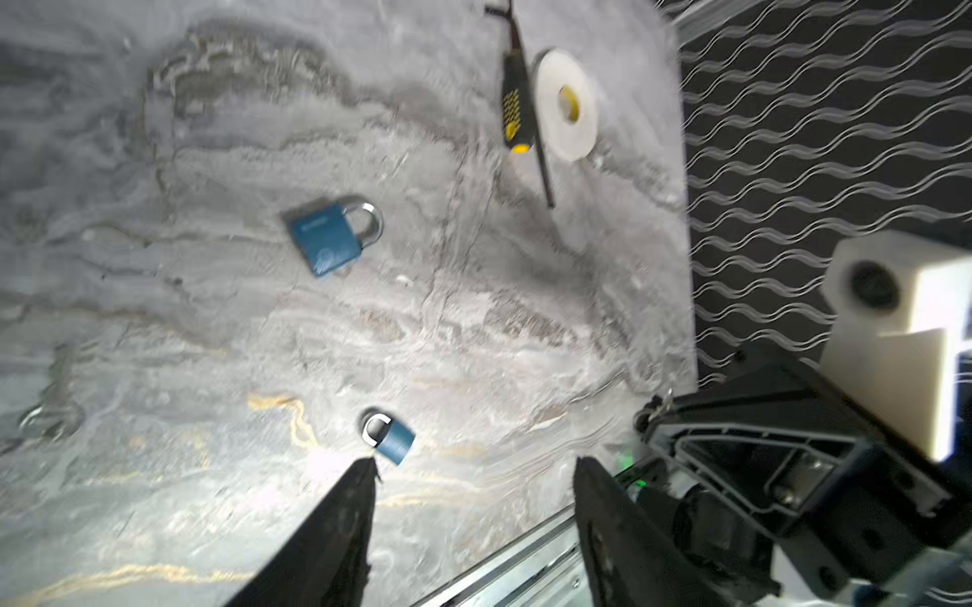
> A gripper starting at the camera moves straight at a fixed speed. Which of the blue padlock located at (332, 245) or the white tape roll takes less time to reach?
The blue padlock.
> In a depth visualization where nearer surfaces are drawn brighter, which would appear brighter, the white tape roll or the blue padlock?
The blue padlock.
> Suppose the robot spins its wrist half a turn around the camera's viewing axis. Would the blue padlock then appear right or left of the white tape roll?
Right.
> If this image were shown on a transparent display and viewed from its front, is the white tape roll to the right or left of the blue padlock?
Right.
